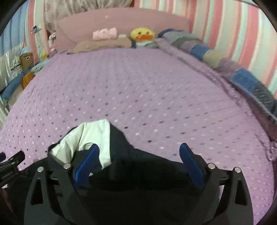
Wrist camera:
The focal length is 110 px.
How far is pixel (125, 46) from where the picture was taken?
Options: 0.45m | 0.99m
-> 0.99m
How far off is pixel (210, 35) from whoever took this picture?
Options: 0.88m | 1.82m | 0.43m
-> 0.88m
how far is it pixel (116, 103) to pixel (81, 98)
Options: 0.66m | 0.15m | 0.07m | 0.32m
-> 0.15m
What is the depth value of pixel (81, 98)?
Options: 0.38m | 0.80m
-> 0.38m
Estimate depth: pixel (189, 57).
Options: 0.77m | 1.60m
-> 0.77m
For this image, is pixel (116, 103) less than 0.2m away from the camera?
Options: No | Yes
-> No
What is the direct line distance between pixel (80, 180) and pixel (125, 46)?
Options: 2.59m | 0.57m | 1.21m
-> 1.21m
